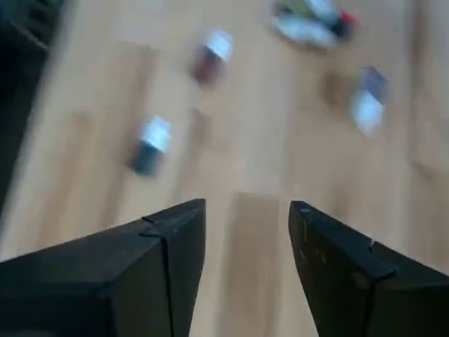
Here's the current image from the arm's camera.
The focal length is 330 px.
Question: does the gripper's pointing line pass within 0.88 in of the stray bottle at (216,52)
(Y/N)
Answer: N

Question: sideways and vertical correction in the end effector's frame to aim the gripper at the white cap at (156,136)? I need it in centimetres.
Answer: The in-plane displacement from the gripper axis to the white cap at (156,136) amounts to 6.5 cm to the left and 2.1 cm down.

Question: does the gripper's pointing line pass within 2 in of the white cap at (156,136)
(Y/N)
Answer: N

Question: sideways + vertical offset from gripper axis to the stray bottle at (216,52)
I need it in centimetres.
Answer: It's 1.6 cm to the left and 4.4 cm up in the gripper's frame.

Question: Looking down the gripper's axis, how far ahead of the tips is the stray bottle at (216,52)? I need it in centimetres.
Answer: About 18.7 cm along the axis.

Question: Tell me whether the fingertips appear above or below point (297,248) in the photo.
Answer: In the photo, the fingertips are above point (297,248).

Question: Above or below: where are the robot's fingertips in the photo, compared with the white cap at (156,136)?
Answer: In the photo, the robot's fingertips are below the white cap at (156,136).

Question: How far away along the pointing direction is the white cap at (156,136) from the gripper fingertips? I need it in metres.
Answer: 0.162 m ahead.

